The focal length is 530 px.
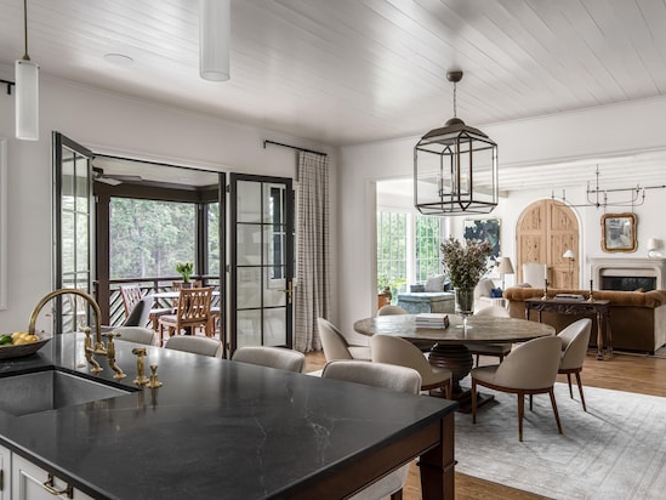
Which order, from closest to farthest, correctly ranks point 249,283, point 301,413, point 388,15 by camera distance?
point 301,413
point 388,15
point 249,283

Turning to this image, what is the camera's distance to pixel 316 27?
3339 millimetres

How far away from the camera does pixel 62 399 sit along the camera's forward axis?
2172 millimetres

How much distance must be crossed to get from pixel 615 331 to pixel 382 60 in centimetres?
491

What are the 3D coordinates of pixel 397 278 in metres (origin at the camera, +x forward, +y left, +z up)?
(11.65, -1.41, -0.63)

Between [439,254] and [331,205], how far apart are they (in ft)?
22.5

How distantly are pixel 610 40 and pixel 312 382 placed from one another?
10.5ft

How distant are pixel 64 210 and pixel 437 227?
33.6 ft

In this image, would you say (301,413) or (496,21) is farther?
(496,21)

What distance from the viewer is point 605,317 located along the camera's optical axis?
6555 millimetres

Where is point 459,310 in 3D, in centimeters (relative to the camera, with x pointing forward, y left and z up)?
(431, -103, -49)

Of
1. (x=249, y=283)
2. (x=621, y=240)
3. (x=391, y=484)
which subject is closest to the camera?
(x=391, y=484)

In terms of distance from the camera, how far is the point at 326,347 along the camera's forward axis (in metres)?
4.08

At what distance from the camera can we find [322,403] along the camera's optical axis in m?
1.63

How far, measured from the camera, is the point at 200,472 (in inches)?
43.9

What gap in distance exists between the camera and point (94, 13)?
10.3 ft

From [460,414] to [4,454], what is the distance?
342 centimetres

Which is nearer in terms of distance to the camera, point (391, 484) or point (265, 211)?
point (391, 484)

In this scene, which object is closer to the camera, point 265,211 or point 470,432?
point 470,432

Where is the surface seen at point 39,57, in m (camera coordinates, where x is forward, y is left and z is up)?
(3.86, 2.11, 1.38)

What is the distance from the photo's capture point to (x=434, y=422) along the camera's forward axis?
5.00 ft

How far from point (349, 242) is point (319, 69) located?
3186 millimetres

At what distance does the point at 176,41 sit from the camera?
3.52 m
